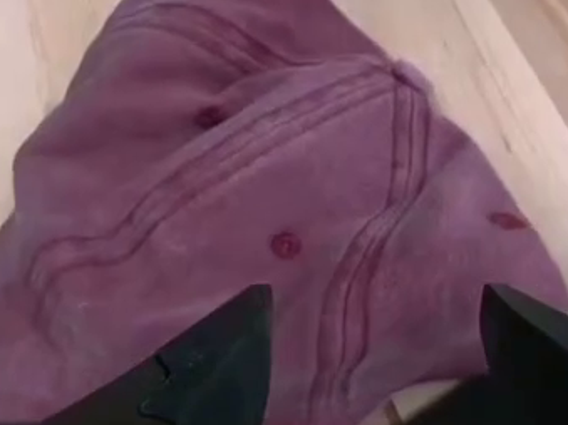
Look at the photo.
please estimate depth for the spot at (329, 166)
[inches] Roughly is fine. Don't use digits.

six inches

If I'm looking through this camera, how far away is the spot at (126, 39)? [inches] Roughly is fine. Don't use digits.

seven inches

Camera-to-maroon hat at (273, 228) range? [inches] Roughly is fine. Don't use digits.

six inches

